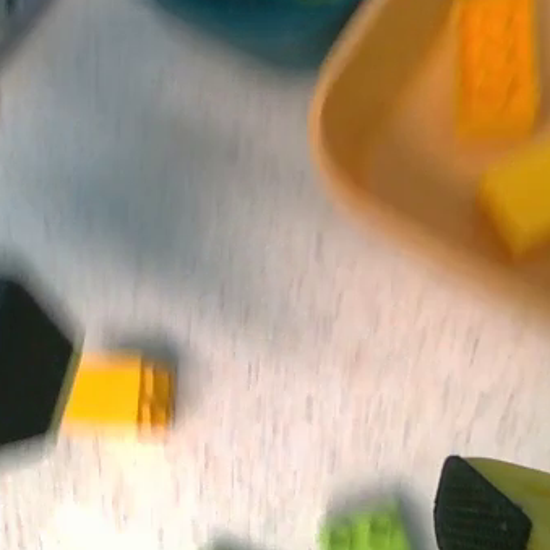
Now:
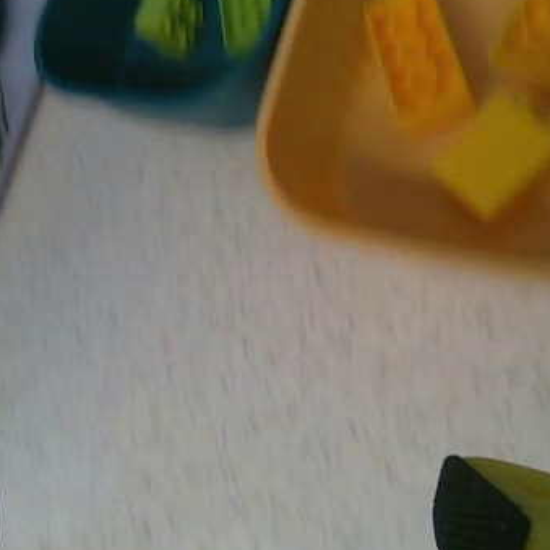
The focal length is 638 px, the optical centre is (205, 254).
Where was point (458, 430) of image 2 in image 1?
[413, 439]
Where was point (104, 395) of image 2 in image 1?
[59, 298]
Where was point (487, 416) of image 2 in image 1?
[446, 434]
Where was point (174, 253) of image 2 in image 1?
[174, 177]
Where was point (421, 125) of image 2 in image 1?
[475, 130]
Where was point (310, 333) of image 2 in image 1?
[294, 301]
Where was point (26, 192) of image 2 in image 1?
[29, 61]
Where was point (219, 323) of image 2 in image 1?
[202, 263]
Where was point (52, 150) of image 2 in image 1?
[70, 25]
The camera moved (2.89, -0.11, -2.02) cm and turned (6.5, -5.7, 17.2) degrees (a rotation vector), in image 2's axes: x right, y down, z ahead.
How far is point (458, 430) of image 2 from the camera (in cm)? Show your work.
In image 1: (413, 439)
Lens distortion: small
Without the rotation = (413, 439) rotated by (-6.5, 5.7, -17.2) degrees = (555, 443)
Parallax in x = 555 - 458 = 97 px
Pixels from centre = 555 - 205 = 350 px
Depth = (focal length * move right - pixels from centre * move ahead) / parallax = (638 * 2.89 - 350 * (-2.02)) / 97 = (1843.82 - (-707)) / 97 = 2550.82 / 97 = 26.3 cm
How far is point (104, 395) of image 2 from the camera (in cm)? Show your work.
In image 1: (59, 298)
Lens distortion: small
Without the rotation = (59, 298) rotated by (-6.5, 5.7, -17.2) degrees = (152, 401)
Parallax in x = 152 - 104 = 48 px
Pixels from centre = 152 - 205 = -53 px
Depth = (focal length * move right - pixels from centre * move ahead) / parallax = (638 * 2.89 - (-53) * (-2.02)) / 48 = (1843.82 - 107.06) / 48 = 1736.76 / 48 = 36.2 cm
